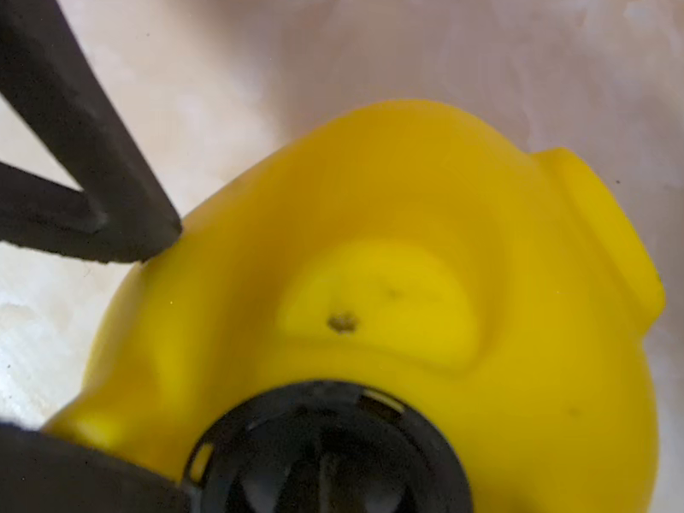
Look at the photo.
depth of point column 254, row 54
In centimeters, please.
About 17.2 cm
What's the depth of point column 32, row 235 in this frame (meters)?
About 0.098 m
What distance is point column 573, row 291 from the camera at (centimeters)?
About 9.5 cm
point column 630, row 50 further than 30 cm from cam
No
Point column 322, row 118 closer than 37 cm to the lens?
Yes
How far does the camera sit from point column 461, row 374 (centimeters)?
About 8.9 cm
